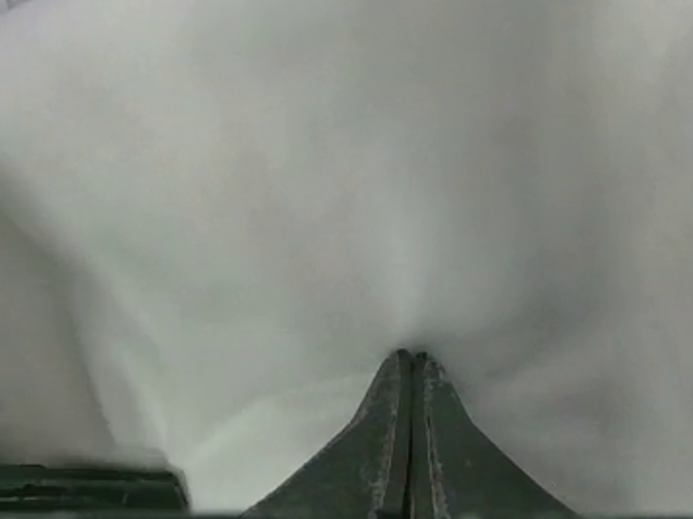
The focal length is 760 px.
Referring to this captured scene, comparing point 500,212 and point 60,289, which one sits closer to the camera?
point 500,212

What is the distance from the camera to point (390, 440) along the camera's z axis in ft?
0.328

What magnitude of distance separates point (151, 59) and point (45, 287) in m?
0.051

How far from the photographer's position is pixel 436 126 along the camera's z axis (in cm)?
13.8

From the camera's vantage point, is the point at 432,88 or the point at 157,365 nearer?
the point at 432,88

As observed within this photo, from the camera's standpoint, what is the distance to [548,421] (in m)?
0.140

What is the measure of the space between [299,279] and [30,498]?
0.062 metres

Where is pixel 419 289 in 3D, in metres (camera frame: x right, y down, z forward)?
(0.014, 0.006, 0.142)

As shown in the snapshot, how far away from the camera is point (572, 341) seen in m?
0.137

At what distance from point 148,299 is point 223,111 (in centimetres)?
4.1

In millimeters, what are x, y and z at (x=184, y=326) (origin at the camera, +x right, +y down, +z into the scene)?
(-32, 14, 156)

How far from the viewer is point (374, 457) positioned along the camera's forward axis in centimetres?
9.4

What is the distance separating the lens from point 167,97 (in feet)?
0.484

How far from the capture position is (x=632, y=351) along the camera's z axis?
0.134 m

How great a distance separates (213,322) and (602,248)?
3.03 inches

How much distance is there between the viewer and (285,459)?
0.156 metres
